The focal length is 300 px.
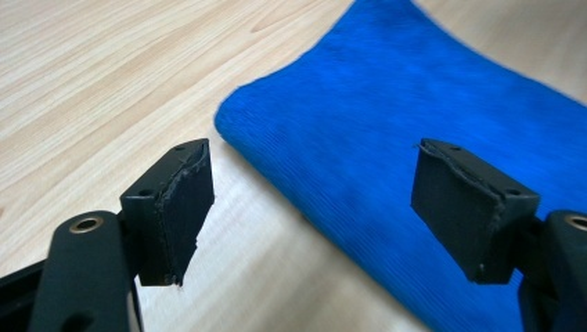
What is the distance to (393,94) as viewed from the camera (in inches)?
7.02

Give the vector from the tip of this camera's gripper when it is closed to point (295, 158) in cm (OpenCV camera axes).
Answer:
(-0.4, 0.1, 4.2)

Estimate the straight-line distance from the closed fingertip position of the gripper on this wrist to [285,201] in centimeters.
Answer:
4.7

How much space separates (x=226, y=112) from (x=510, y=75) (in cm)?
17.1

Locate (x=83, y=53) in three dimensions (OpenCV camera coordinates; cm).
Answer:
(-14.0, -7.6, 19.9)

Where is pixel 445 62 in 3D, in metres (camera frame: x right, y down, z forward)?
(0.096, -0.065, 0.189)

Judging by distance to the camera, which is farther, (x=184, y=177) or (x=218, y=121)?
(x=218, y=121)

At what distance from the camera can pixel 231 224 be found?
0.469 ft

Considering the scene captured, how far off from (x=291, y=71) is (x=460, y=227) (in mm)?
134

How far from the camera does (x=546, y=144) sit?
15.8cm

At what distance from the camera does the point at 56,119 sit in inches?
6.81

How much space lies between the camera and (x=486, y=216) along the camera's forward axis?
7.3 centimetres

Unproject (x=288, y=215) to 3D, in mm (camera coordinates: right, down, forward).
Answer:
(-2, 24, 145)

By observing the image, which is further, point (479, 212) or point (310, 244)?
point (310, 244)

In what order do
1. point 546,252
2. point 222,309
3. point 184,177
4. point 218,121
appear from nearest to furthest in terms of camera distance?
point 546,252
point 184,177
point 222,309
point 218,121

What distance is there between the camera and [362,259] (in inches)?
5.14

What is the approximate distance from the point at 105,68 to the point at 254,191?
0.133 meters

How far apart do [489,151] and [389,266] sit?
8.6cm

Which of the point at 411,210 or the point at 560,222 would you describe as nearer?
the point at 560,222

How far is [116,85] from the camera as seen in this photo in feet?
0.608

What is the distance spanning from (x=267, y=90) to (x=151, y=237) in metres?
0.114

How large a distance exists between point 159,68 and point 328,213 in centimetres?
14.3

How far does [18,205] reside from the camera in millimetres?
148

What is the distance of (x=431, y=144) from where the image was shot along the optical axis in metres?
0.098

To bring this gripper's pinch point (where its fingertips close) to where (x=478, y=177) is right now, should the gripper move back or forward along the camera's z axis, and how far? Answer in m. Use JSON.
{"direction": "back", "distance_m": 0.030}

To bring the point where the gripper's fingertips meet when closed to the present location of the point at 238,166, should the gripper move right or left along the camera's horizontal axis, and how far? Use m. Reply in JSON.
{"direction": "left", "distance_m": 0.033}

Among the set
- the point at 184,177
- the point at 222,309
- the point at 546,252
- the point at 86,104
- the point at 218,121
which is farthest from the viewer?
the point at 86,104
